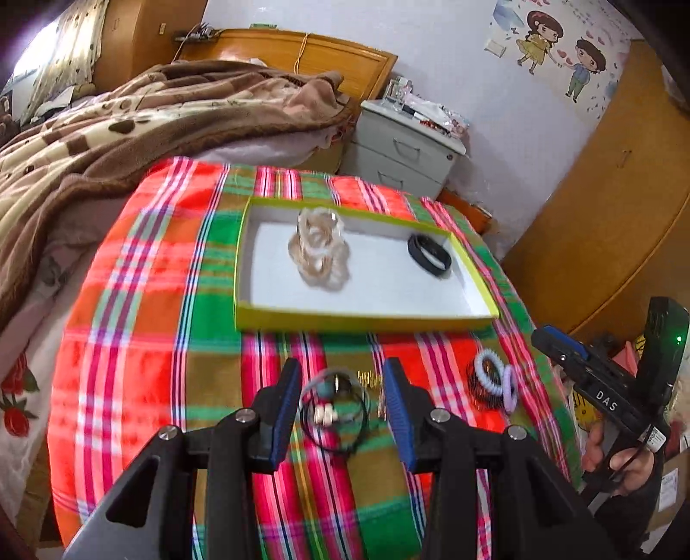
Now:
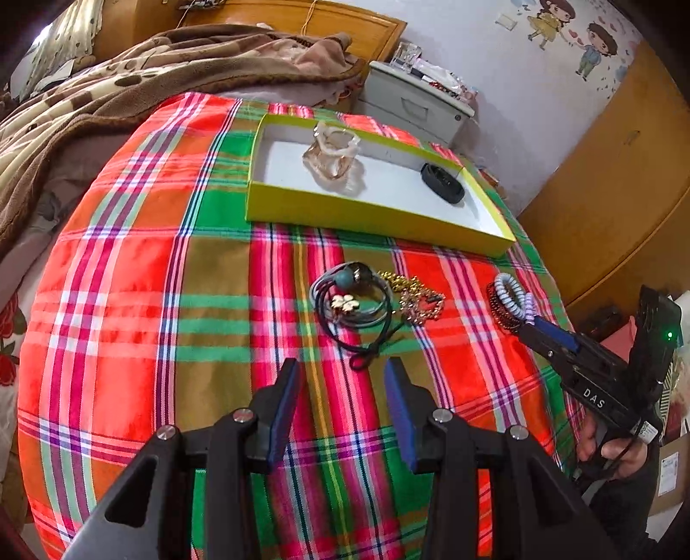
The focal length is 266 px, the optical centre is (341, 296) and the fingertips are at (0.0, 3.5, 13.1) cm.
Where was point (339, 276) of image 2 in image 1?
[321, 389]
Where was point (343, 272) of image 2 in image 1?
[325, 384]
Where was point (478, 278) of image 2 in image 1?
[458, 359]
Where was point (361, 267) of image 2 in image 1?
[341, 379]
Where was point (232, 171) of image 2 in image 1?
[220, 267]
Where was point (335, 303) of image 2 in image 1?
[317, 416]
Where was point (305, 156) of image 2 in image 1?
[291, 246]
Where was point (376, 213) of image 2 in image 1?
[357, 321]
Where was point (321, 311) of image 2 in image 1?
[305, 421]
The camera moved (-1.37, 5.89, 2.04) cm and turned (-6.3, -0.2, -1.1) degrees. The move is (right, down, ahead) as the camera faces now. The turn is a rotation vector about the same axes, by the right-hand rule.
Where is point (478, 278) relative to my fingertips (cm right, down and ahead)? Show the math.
In image 1: (458, 359)
Lens distortion: too large to triangulate
Depth by eye ~ 23.9 cm
Right of the camera ~ 13.7 cm
Down from the camera ~ -1.8 cm
From the fingertips = (right, down, depth) - fingertips = (13.7, -1.8, 23.9) - (0.0, 3.5, 13.1) = (13.7, -5.3, 10.8) cm
Would closing now pinch that exact spot? no
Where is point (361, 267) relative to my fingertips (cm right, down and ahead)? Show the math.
In image 1: (341, 379)
Lens distortion: small
With the camera's turn undone = (341, 379) rotated by (6.3, 0.2, 1.1) degrees = (341, 348)
Parallax in y = 348 - 267 = 81 px
Pixels from centre = 348 - 296 = 52 px
Depth = (focal length * move down - pixels from centre * move ahead) / parallax = (266 * 5.89 - 52 * 2.04) / 81 = (1566.74 - 106.08) / 81 = 1460.66 / 81 = 18.0 cm
Right of the camera = (x - centre x) * depth / focal length = (361 - 341) * 18.0 / 266 = 1.4 cm
Down from the camera = (y - centre y) * depth / focal length = (267 - 296) * 18.0 / 266 = -2.0 cm
From the fingertips = (right, down, depth) - fingertips = (1.4, -2.0, 18.0) - (0.0, 3.5, 13.1) = (1.4, -5.5, 4.9) cm
Would closing now pinch that exact spot? no
